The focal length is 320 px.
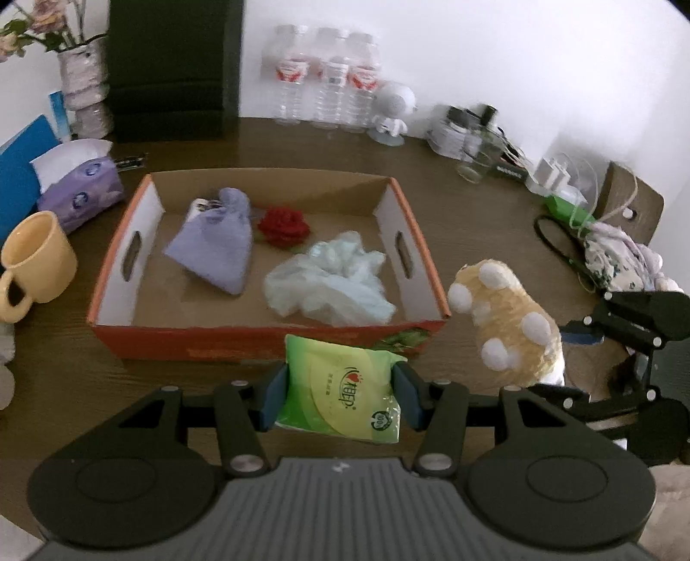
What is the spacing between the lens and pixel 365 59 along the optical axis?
1.685ft

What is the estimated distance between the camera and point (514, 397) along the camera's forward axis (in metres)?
0.082

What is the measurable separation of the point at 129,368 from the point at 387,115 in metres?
0.629

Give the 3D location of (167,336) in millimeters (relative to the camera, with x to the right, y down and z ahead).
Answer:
(-151, 41, 239)

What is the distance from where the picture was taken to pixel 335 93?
1.853 ft

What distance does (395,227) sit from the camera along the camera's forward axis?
15.71 inches

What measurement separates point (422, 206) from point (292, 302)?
0.304 metres

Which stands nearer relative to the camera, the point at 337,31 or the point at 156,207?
the point at 156,207

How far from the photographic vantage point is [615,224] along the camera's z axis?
2.126 ft

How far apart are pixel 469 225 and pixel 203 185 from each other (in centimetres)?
42.0

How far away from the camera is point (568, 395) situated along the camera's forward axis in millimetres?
177

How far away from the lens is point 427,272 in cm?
32.4

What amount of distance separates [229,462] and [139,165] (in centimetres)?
58.8

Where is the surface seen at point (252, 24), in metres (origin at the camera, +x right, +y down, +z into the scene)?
(-0.184, -0.517, 0.452)

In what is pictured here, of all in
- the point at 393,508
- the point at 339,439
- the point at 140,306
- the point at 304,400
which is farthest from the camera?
the point at 140,306

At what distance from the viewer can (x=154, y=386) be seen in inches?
10.49

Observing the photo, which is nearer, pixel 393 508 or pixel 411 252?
pixel 393 508
